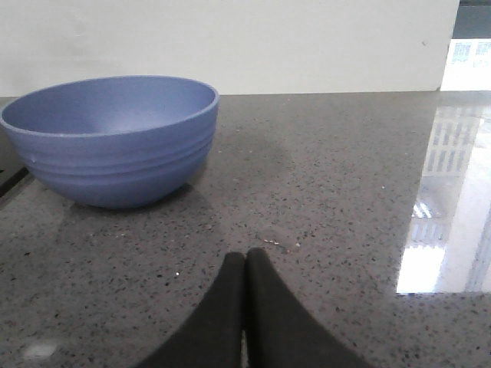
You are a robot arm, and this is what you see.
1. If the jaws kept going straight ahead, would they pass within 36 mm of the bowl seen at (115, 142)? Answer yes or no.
no
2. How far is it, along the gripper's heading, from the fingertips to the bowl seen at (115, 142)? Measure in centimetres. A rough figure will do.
Around 11 cm to go.
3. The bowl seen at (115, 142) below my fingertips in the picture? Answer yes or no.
No.
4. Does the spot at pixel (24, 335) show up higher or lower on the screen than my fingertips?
In the image, the spot at pixel (24, 335) appears lower than the fingertips.
